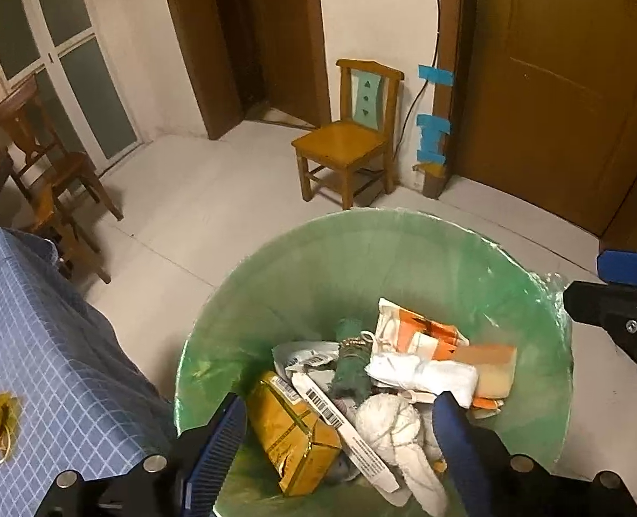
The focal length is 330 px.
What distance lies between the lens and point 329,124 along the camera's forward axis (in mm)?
1217

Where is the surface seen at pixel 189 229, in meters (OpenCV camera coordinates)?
(-0.545, -0.135, 1.331)

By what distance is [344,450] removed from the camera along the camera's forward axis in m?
0.196

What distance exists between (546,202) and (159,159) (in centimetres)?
207.2

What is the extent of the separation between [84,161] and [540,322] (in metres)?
1.726

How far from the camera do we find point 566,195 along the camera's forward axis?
1079mm

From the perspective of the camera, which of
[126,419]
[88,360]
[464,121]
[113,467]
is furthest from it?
[464,121]

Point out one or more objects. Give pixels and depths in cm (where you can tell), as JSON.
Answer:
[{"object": "tabletop", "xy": [43, 375]}, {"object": "green-lined round trash bin", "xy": [394, 251], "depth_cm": 24.1}, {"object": "small yellow wooden chair", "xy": [348, 133], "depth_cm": 115.2}, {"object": "darker wooden chair", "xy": [38, 154]}]

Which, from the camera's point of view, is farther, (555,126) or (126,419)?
(555,126)

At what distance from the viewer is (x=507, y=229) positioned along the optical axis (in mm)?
1130

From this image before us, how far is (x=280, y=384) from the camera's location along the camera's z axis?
0.229 metres

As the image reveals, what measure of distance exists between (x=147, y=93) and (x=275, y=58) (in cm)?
92.2

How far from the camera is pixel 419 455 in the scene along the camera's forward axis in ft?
0.599

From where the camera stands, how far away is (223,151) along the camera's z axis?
172.6 cm

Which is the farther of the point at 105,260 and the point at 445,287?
the point at 105,260

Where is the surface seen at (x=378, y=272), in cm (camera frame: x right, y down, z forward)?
(4.6, 1.0, 25.4)

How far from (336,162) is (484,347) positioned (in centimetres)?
90.9

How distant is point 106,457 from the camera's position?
139 mm
